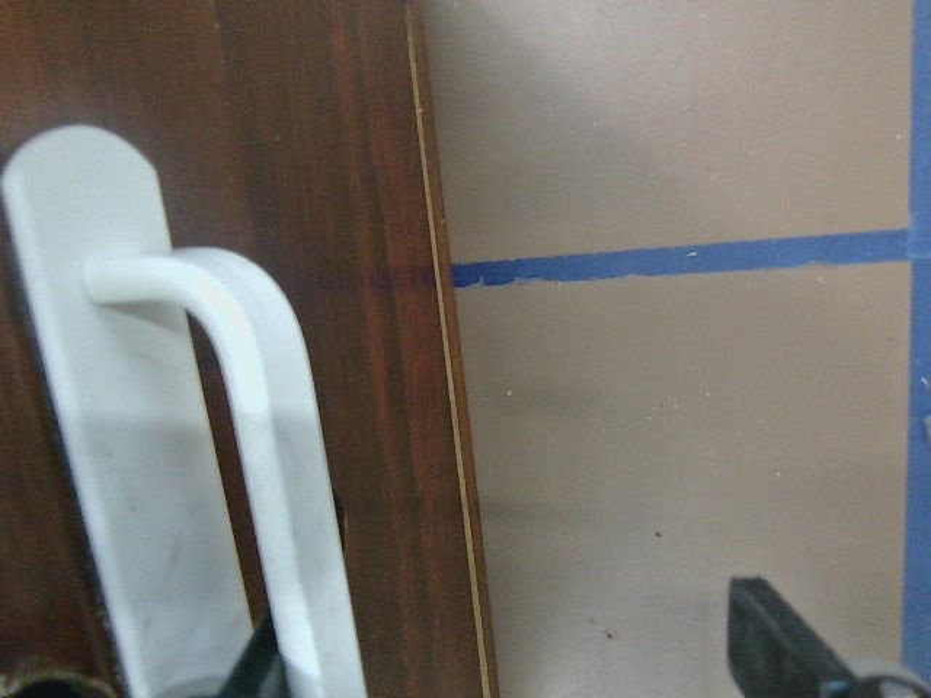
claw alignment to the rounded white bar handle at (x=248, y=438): 1.9 inches to the left, 1.9 inches up.
